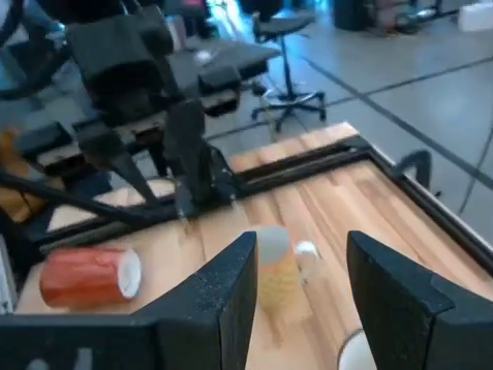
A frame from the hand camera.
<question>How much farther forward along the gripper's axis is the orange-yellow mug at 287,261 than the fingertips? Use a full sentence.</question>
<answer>For the fingertips to be even with the orange-yellow mug at 287,261, the arm must advance 27.0cm.</answer>
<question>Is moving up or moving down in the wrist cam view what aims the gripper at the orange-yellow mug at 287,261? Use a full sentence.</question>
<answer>To be aimed dead at the orange-yellow mug at 287,261, I should move in my camera view down.</answer>
